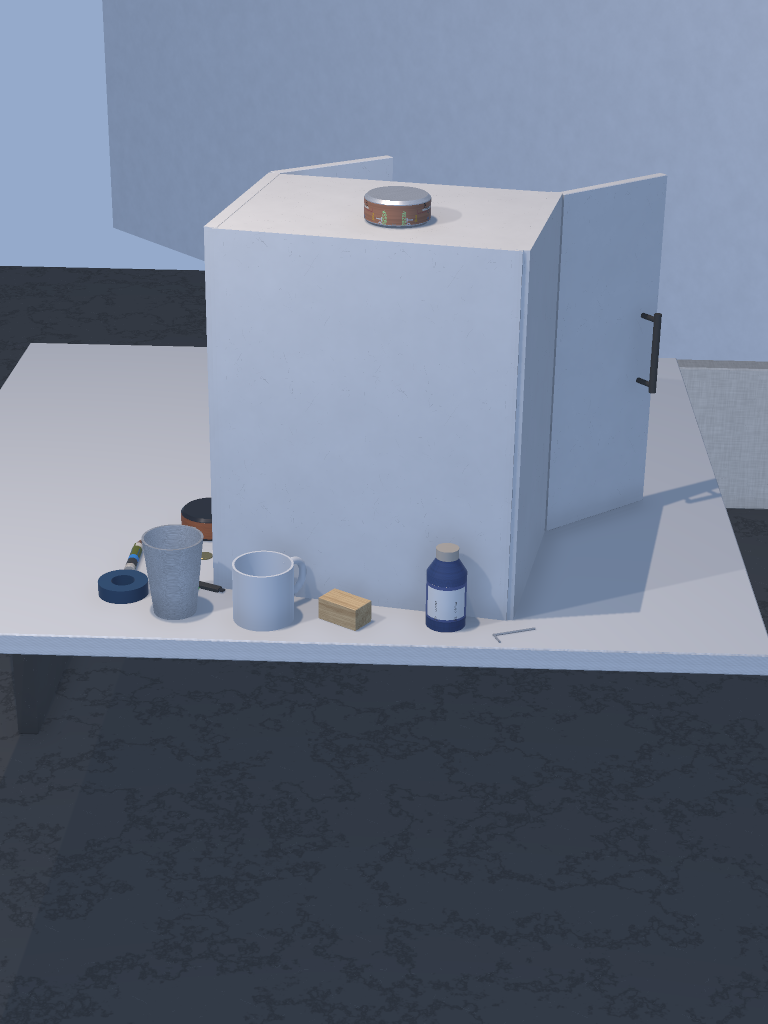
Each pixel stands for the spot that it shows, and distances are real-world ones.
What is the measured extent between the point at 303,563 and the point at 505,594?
0.271m

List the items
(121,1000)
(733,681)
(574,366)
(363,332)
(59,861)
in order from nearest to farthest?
(363,332) → (574,366) → (121,1000) → (59,861) → (733,681)

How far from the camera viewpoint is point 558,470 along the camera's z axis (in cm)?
265.3

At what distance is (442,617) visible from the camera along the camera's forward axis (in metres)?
2.385

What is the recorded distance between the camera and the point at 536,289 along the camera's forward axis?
2317 millimetres

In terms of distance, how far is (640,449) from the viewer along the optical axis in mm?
2748

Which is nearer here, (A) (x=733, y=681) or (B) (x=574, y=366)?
(B) (x=574, y=366)

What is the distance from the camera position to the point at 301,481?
94.96 inches

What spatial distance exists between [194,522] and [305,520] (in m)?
0.258

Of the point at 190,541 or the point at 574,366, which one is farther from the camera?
the point at 574,366

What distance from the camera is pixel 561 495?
2675mm

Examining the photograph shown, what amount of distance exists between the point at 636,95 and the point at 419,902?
2.782m

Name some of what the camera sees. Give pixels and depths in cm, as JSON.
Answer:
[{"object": "bottle", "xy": [446, 590], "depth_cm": 236.8}, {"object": "mug", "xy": [265, 589], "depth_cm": 236.5}]

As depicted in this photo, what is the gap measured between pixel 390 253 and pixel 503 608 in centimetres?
49.5

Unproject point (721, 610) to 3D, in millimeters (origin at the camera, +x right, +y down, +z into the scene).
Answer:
(451, 132, 2461)

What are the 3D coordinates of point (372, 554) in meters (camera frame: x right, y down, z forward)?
(-0.015, 0.056, 2.431)

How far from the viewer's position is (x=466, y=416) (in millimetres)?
2324

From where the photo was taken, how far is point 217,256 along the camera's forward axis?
231.3cm
